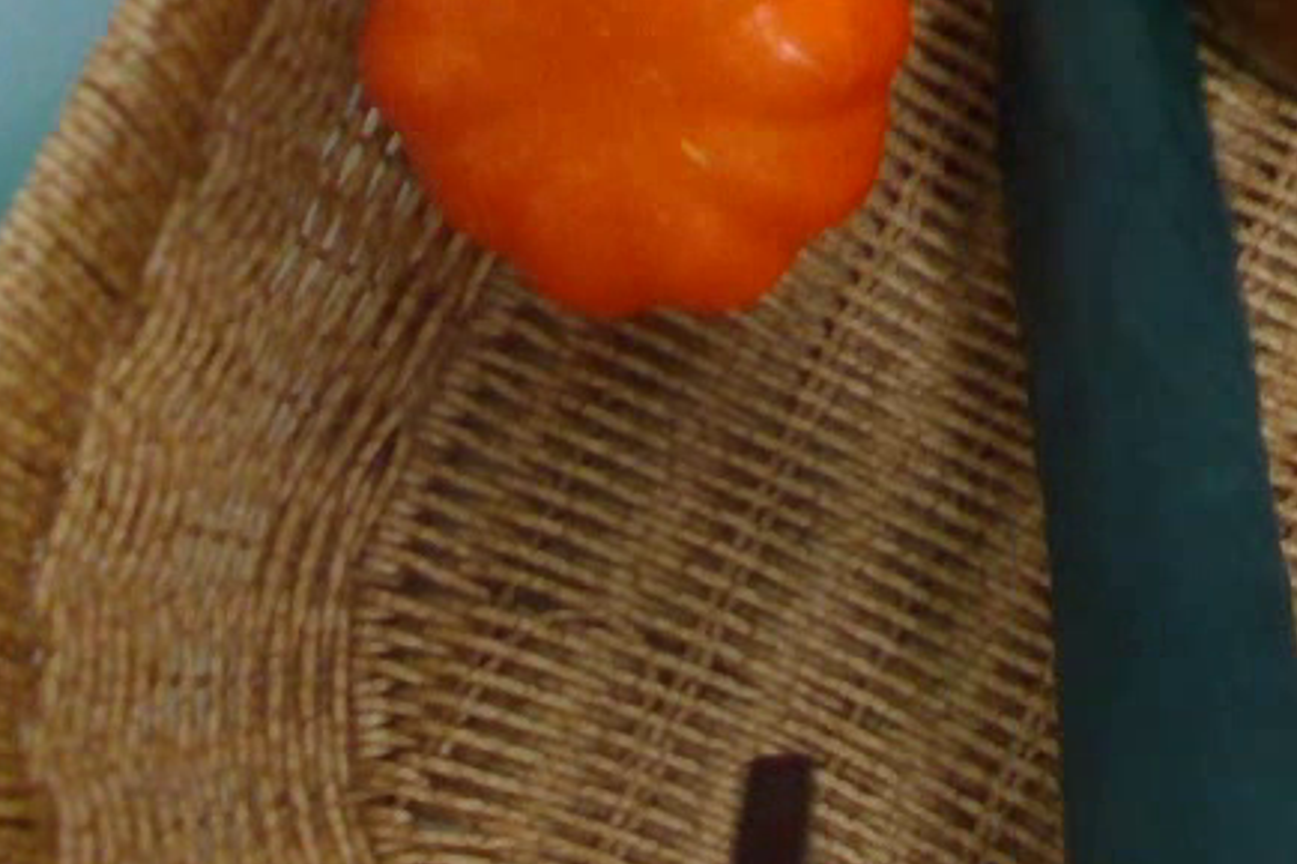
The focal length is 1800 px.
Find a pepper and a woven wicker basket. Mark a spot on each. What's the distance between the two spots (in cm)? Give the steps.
Pepper: at (629, 85), depth ≈ 26.6 cm
Woven wicker basket: at (372, 602), depth ≈ 31.2 cm
Offset across the image ≈ 9.1 cm
Depth offset = 31.2 - 26.6 = 4.6 cm
Straight-line distance = √(offset across the image² + depth offset²) = √(9.1² + 4.6²) = 10.2 cm
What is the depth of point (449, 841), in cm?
31.1
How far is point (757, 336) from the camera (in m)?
0.322
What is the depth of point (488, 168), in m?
0.274
